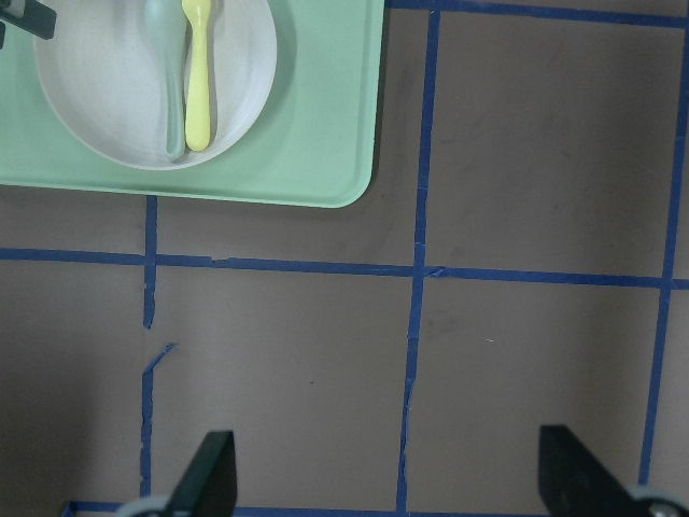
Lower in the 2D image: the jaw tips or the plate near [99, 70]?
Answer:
In the 2D image, the jaw tips appear lower than the plate near [99, 70].
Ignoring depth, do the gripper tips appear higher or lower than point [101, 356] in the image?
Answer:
In the image, the gripper tips appear lower than point [101, 356].
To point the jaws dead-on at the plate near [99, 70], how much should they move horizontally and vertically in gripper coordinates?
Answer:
Move 9.0 inches to the left and 7.6 inches up.
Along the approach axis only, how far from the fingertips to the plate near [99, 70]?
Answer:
The plate near [99, 70]: 11.4 inches.
